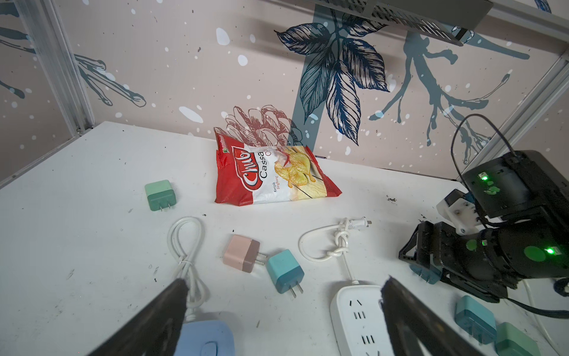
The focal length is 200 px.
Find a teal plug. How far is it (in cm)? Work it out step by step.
Location: (161, 195)
Edges: (157, 181), (164, 207)
Apparent span = √((164 − 157)² + (207 − 181)²) = 27 px
Real span ≈ 4.8 cm
Depth = focal length × real span ÷ apparent span = 200 × 4.8 ÷ 27 = 35.6 cm
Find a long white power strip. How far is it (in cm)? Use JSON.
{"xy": [358, 322], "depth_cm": 25.8}
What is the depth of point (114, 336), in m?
0.063
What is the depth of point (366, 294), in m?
0.289
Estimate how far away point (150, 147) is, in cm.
48.4
